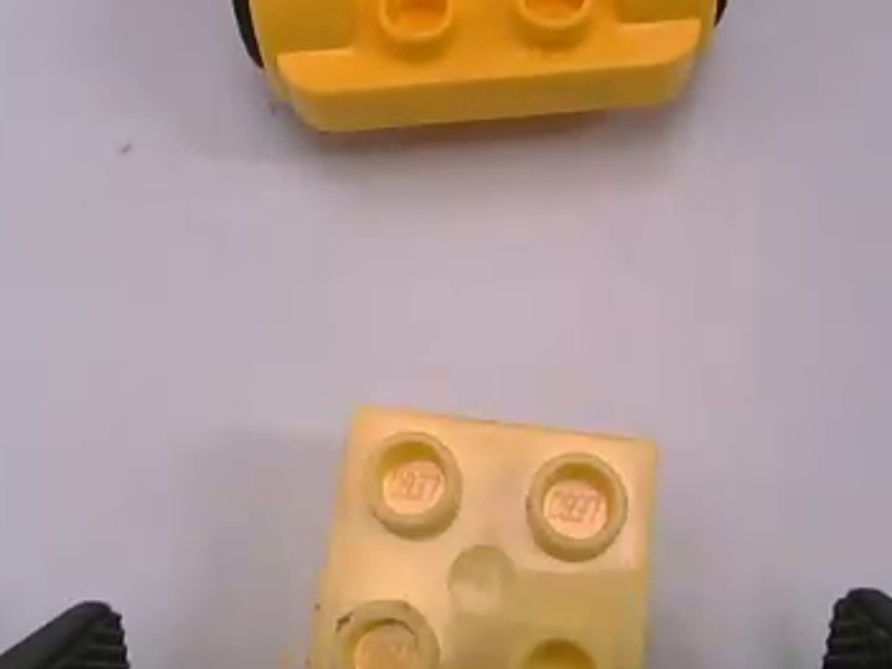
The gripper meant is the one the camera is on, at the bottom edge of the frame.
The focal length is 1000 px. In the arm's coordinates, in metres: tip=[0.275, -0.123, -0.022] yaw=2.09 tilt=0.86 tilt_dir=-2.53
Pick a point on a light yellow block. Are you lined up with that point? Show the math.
Light yellow block: at (479, 652)
Spot straight below the gripper: (479, 652)
Offset right in the image ~ 0.001 m
Offset up in the image ~ 0.000 m
Image right, in the arm's axes = (cos(yaw), sin(yaw)) = (cos(2.09), sin(2.09)) = (-0.496, 0.868)
Image up, in the arm's axes = (-sin(yaw), cos(yaw)) = (-0.868, -0.496)
Move = offset right * image right + offset up * image up = 0.001 * (-0.496, 0.868) + 0.000 * (-0.868, -0.496) = (0.000, 0.001) m
Target = tip + move = (0.275, -0.123) + (0.000, 0.001) = (0.275, -0.122) m
Length of the move = sqrt(0.000**2 + 0.001**2) = 0.001 m
Lined up (within 0.02 m)? 0.001 < 0.02, so yes
